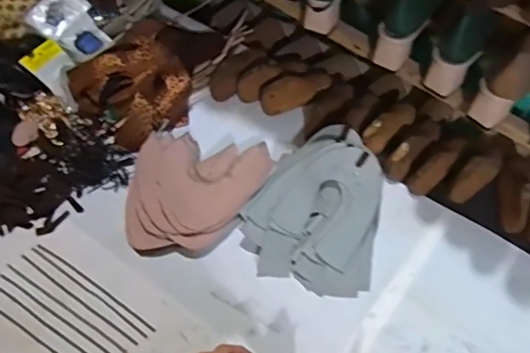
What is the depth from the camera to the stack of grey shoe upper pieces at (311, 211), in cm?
76.8
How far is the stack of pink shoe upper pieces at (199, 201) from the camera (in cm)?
80.8
